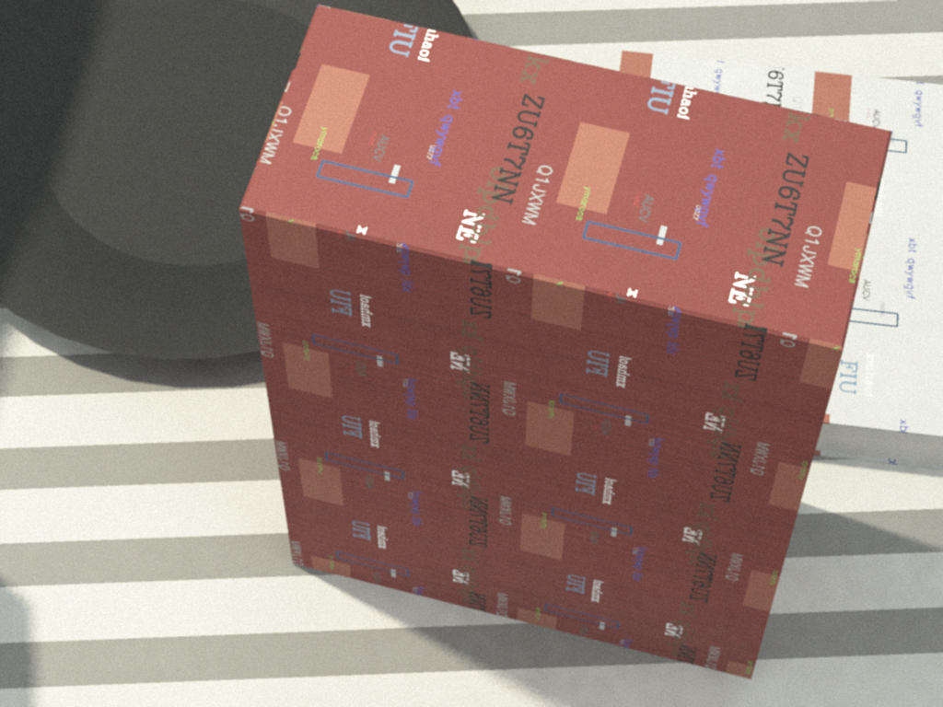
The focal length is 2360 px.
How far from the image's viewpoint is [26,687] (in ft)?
2.406

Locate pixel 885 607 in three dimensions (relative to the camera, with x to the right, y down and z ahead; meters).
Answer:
(0.131, 0.080, 0.747)

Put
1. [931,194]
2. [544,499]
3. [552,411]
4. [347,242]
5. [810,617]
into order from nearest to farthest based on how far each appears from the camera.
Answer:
[347,242], [552,411], [544,499], [810,617], [931,194]

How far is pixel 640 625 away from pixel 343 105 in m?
0.214

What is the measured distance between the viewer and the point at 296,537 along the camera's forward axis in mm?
735

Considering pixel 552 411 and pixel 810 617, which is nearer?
pixel 552 411

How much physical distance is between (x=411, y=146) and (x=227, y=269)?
9.11 inches

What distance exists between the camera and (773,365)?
1.870 ft

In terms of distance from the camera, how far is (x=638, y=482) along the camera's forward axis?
641 mm

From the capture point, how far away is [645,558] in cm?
68.0

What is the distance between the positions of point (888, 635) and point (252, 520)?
8.11 inches

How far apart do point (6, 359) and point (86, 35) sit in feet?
0.438

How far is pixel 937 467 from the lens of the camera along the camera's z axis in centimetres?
77.1

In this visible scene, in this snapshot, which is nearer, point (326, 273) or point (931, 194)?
point (326, 273)

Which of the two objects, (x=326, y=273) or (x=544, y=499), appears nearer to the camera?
(x=326, y=273)

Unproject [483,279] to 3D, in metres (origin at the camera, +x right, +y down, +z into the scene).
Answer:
(0.003, -0.018, 0.572)

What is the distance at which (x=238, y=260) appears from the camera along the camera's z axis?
806 millimetres

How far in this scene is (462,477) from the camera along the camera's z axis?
0.667m

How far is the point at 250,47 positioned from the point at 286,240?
0.285 m

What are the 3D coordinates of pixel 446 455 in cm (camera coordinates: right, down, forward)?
(-0.7, 2.8, 65.8)

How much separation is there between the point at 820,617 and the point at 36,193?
30.4 centimetres

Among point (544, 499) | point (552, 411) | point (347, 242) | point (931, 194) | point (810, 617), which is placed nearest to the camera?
point (347, 242)

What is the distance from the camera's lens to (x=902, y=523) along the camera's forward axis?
0.762m
